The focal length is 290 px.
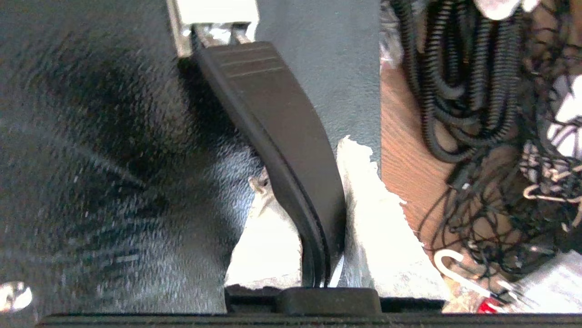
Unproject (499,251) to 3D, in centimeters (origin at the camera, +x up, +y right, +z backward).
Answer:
(-20.5, 49.9, -70.3)

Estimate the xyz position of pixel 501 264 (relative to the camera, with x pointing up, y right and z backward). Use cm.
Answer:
(-23.8, 50.5, -70.4)

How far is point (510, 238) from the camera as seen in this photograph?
70.1 centimetres

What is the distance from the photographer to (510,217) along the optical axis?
67.7cm

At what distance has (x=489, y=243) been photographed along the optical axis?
692 mm

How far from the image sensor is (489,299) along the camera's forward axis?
0.58 meters

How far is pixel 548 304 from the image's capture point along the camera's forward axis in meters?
0.49

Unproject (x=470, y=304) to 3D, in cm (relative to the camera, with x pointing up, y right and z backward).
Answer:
(-33.4, 42.9, -70.3)

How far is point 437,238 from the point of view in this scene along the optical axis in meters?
0.65

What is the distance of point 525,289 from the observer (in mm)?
523

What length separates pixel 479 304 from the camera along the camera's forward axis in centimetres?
67.8

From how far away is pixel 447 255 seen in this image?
0.66 metres
